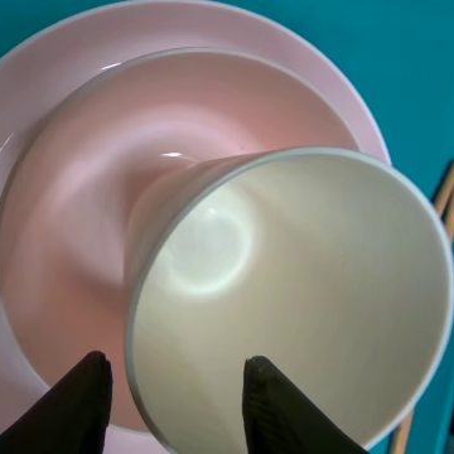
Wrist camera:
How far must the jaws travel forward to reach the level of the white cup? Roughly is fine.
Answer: 5 cm
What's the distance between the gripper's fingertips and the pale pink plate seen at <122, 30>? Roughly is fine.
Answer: 11 cm
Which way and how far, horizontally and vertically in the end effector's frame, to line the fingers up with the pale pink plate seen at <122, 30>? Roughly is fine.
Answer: 2 cm to the left; 7 cm up
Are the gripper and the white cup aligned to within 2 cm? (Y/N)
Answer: N
